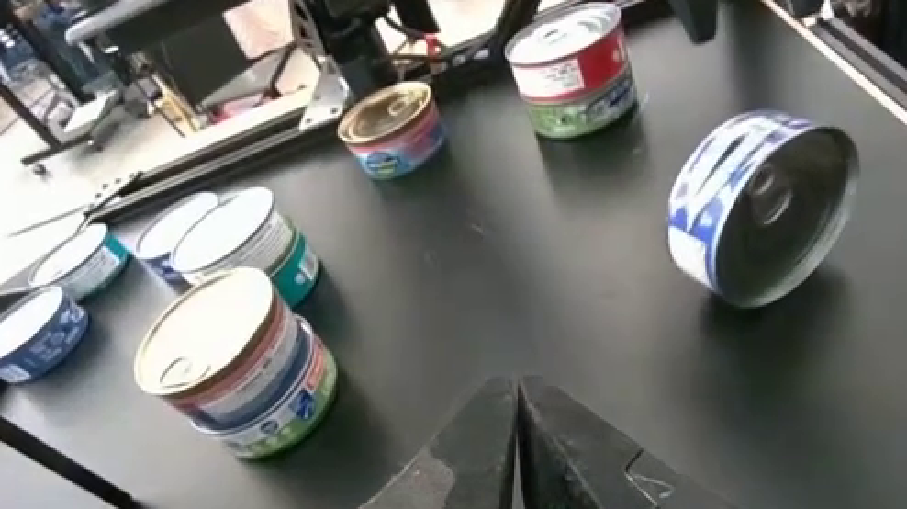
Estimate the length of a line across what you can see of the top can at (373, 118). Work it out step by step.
True size: about 8.7 cm
Endpoints: (338, 136), (430, 90)
Size in pixels = sqrt((430 - 338)^2 + (136 - 90)^2) = 103 px
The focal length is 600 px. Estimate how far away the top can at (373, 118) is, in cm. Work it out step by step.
Depth = focal length * true size / size in pixels = 600 * 8.7 / 103 = 50.7 cm
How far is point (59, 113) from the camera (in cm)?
422.2
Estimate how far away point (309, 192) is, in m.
0.548
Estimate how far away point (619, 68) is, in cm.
41.9
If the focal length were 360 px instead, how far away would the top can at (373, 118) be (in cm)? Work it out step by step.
Depth = focal length * true size / size in pixels = 360 * 8.7 / 103 = 30.4 cm
